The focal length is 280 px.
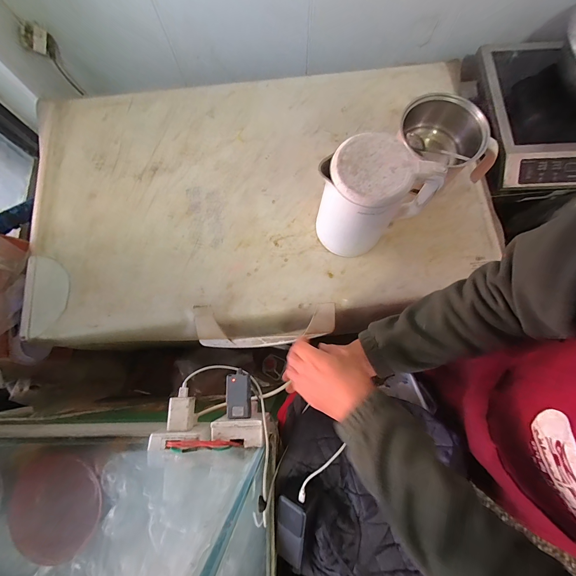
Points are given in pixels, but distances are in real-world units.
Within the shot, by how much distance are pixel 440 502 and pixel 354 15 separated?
3.629ft

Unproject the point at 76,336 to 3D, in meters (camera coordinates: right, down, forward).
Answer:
(-0.480, 0.111, 0.638)

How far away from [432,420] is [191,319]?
51.8 cm

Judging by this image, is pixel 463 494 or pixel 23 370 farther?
pixel 23 370

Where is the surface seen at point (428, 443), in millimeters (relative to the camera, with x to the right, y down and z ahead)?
(153, 169, 306)

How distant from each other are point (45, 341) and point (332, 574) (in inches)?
29.19

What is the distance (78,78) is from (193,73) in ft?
1.209

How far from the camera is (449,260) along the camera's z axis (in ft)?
2.124

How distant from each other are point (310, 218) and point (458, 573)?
0.600 meters

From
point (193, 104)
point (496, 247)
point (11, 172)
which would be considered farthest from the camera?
point (11, 172)

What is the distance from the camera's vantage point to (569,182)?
72.3 cm

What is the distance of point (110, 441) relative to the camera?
0.536 meters

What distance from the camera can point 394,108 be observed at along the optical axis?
2.394 ft

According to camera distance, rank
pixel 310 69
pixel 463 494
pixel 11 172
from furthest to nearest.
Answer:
pixel 310 69
pixel 11 172
pixel 463 494

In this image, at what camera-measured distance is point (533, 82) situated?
2.640 ft

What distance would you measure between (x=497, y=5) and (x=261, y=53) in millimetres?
650

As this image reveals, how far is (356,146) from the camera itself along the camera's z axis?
450mm

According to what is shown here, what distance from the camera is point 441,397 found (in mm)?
673

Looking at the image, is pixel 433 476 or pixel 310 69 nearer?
pixel 433 476

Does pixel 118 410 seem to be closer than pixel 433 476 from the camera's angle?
No

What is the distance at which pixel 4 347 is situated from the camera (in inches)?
25.71

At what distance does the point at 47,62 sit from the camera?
0.819 metres

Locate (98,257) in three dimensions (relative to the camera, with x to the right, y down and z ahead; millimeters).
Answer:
(-435, -70, 646)
